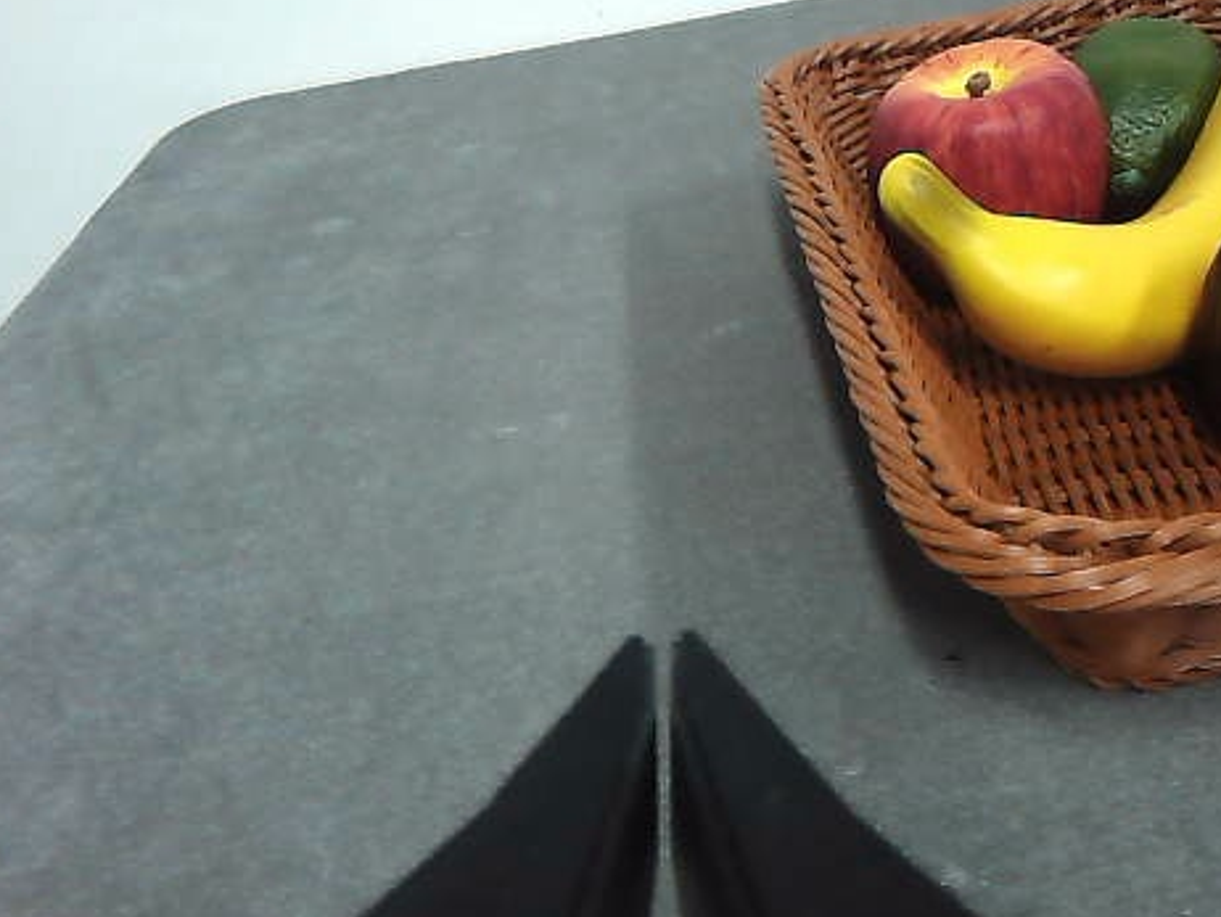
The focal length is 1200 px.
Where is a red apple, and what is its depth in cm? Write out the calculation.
Position in the image: (1005, 114)
Endpoints: (884, 100), (1105, 144)
Size in the image = √((1105 − 884)² + (144 − 100)²) = 225 px
Physical size ≈ 6.3 cm
Distance = focal length × physical size / size in the image = 1200 × 6.3 / 225 = 33.6 cm
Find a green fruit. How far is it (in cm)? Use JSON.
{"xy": [1153, 70], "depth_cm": 37.1}
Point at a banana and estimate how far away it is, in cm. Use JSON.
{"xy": [1076, 299], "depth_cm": 29.5}
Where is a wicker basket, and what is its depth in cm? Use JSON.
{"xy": [1095, 537], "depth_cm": 20.4}
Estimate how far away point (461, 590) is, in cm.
31.5
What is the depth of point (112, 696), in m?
0.302
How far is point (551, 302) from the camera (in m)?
0.439
